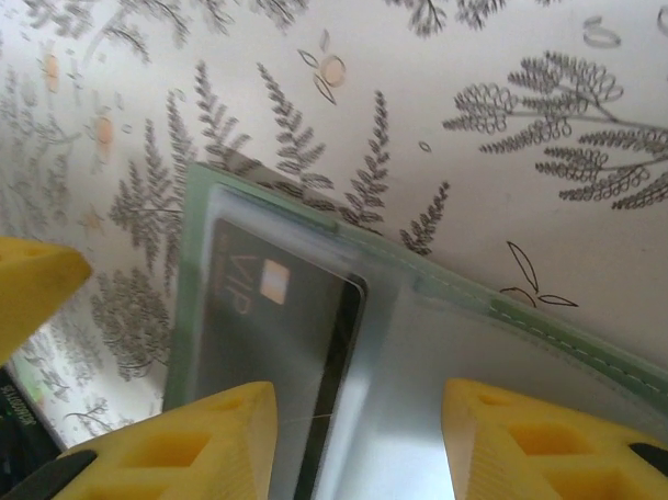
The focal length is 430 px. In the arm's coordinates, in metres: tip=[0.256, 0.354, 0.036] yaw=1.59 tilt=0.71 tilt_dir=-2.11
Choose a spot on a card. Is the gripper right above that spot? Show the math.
Card: pixel (274, 313)
Spot straight below the gripper: (391, 378)
Error right in the image ≈ -0.040 m
Error up in the image ≈ 0.011 m
Image right, in the arm's axes = (cos(yaw), sin(yaw)) = (cos(1.59), sin(1.59)) = (-0.019, 1.000)
Image up, in the arm's axes = (-sin(yaw), cos(yaw)) = (-1.000, -0.019)
Move = error right · image right + error up · image up = -0.040 · (-0.019, 1.000) + 0.011 · (-1.000, -0.019) = (-0.010, -0.040) m
Goal = tip + move = (0.256, 0.354) + (-0.010, -0.040) = (0.246, 0.314) m
Distance to move = √((-0.010)² + (-0.040)²) = 0.041 m
Lined up (within 0.02 m)? 0.041 ≥ 0.02, so no
